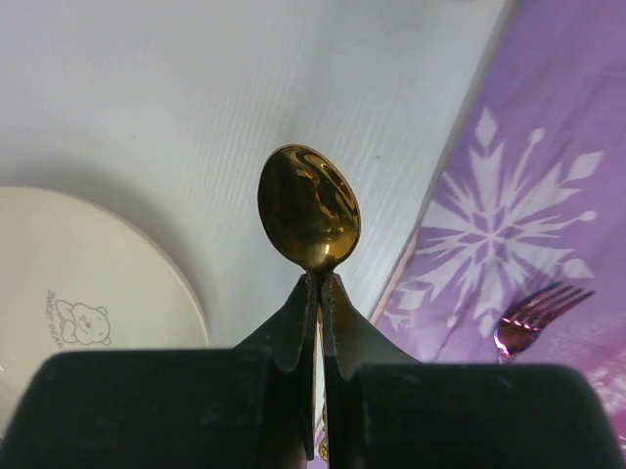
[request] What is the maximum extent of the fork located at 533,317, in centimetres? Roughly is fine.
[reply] 6 cm.
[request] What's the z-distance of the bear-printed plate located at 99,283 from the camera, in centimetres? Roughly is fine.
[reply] 24 cm.
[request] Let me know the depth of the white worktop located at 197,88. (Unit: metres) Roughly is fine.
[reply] 0.20 m.
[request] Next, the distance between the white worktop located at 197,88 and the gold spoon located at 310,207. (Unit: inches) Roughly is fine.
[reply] 5 in.
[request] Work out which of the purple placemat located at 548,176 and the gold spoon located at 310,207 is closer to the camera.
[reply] The gold spoon.
